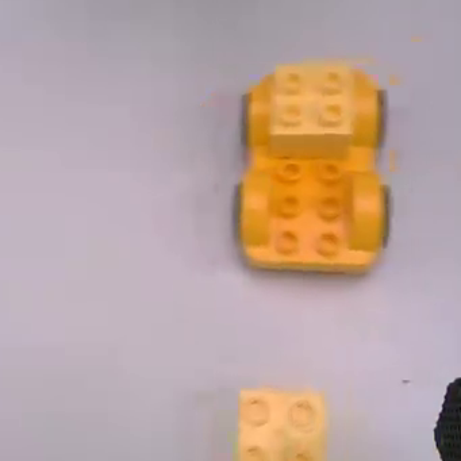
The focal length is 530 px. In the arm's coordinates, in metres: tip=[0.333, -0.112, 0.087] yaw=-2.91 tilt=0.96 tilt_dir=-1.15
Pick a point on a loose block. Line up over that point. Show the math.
Loose block: pixel (279, 460)
Going straight down, the gripper lands at: (265, 450)
Error right in the picture ≈ 0.004 m
Error up in the picture ≈ -0.004 m
Picture right, in the arm's axes = (cos(yaw), sin(yaw)) = (cos(-2.91), sin(-2.91)) = (-0.973, -0.230)
Picture up, in the arm's axes = (-sin(yaw), cos(yaw)) = (0.230, -0.973)
Move = error right · picture right + error up · picture up = 0.004 · (-0.973, -0.230) + (-0.004) · (0.230, -0.973) = (-0.005, 0.003) m
New position = tip + move = (0.333, -0.112) + (-0.005, 0.003) = (0.328, -0.109) m
Distance to move = √((-0.005)² + 0.003²) = 0.006 m
Lined up already (within 0.02 m)? 0.006 < 0.02, so yes
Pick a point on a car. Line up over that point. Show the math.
Car: pixel (312, 180)
Going straight down, the gripper lands at: (265, 450)
Error right in the picture ≈ 0.029 m
Error up in the picture ≈ 0.104 m
Picture right, in the arm's axes = (cos(yaw), sin(yaw)) = (cos(-2.91), sin(-2.91)) = (-0.973, -0.230)
Picture up, in the arm's axes = (-sin(yaw), cos(yaw)) = (0.230, -0.973)
Move = error right · picture right + error up · picture up = 0.029 · (-0.973, -0.230) + 0.104 · (0.230, -0.973) = (-0.004, -0.108) m
New position = tip + move = (0.333, -0.112) + (-0.004, -0.108) = (0.329, -0.220) m
Distance to move = √((-0.004)² + (-0.108)²) = 0.108 m
Lined up already (within 0.02 m)? 0.108 ≥ 0.02, so no
